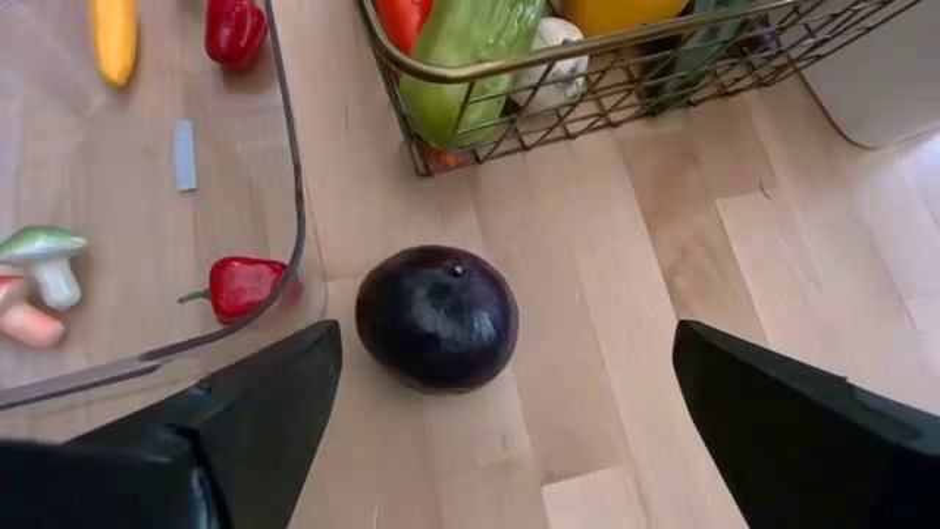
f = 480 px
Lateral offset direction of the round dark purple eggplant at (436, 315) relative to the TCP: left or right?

left

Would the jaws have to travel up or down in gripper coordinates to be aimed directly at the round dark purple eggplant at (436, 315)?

down

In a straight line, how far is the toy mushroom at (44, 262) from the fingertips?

21.3 cm

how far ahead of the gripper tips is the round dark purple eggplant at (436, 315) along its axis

7.1 cm

